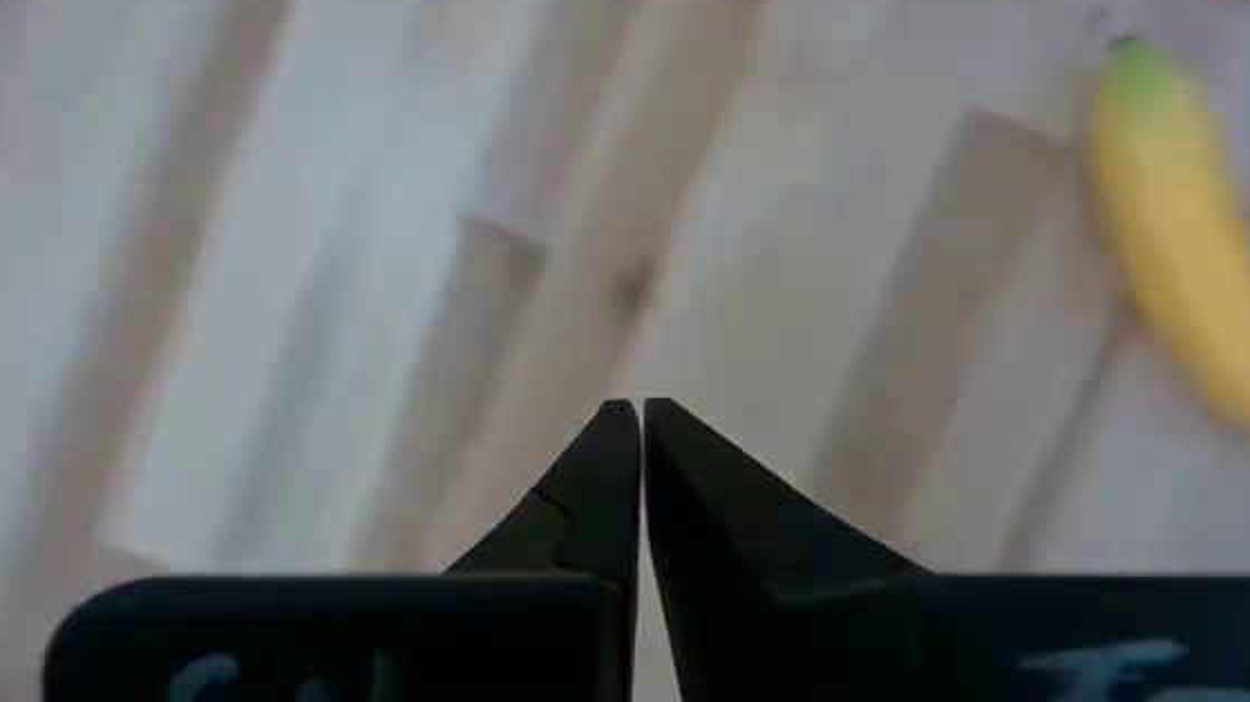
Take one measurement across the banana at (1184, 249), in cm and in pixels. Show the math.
Real size ≈ 15.9 cm
Opposite edges: (1116, 41), (1243, 428)
Apparent size = √((1243 - 1116)² + (428 - 41)²) = 407 px
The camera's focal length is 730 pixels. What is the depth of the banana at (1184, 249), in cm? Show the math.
Depth = focal length · real size / apparent size = 730 · 15.9 / 407 = 28.5 cm
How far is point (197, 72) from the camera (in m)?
0.287
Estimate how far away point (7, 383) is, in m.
0.297
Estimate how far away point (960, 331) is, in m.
0.297
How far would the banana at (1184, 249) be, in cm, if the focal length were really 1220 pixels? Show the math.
Depth = focal length · real size / apparent size = 1220 · 15.9 / 407 = 47.7 cm
